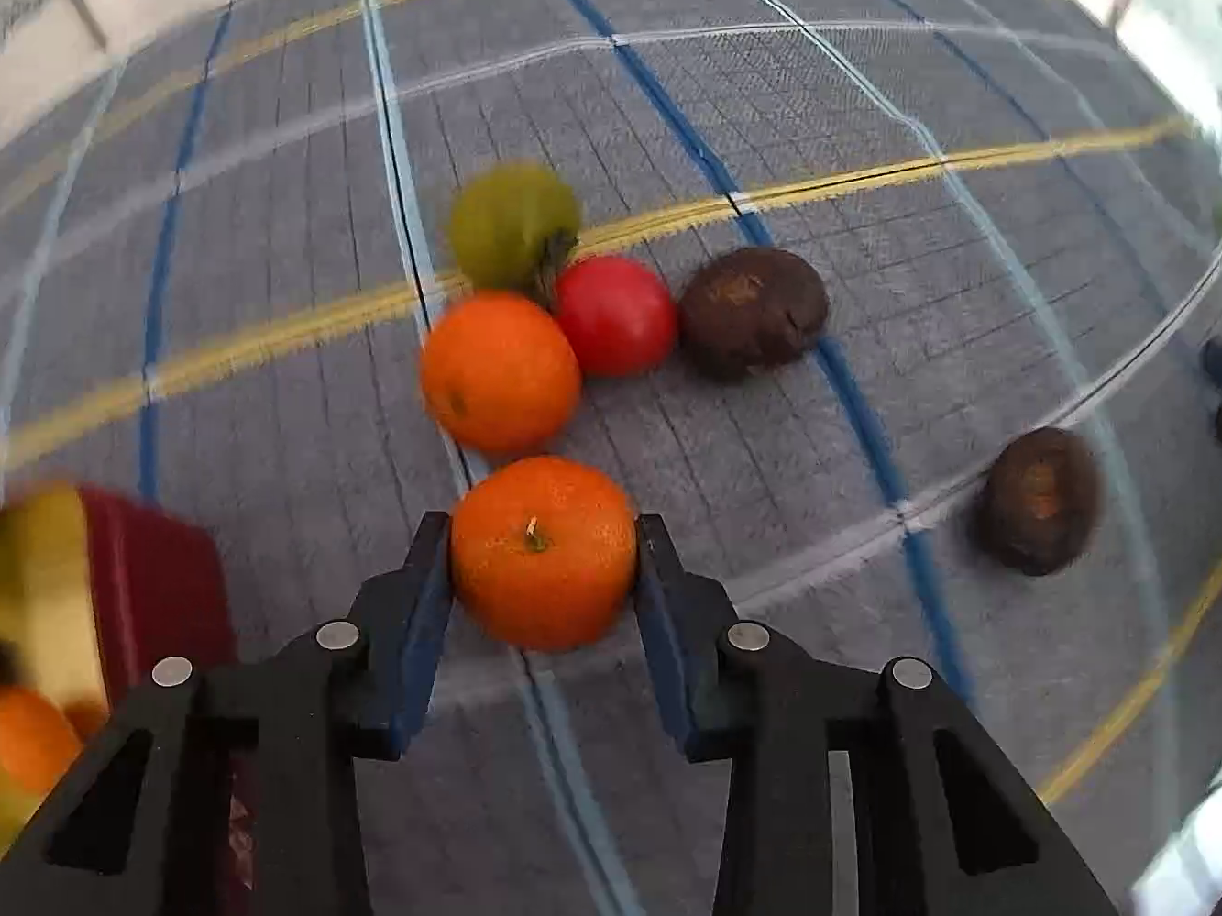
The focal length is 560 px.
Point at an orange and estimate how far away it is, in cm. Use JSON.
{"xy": [544, 553], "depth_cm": 9.8}
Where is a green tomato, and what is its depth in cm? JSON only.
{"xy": [514, 222], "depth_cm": 13.6}
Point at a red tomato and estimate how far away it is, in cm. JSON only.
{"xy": [611, 304], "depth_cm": 12.7}
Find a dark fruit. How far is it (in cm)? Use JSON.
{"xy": [754, 309], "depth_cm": 12.4}
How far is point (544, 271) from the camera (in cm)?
13.8
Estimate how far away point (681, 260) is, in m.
0.16
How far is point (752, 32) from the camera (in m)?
0.21
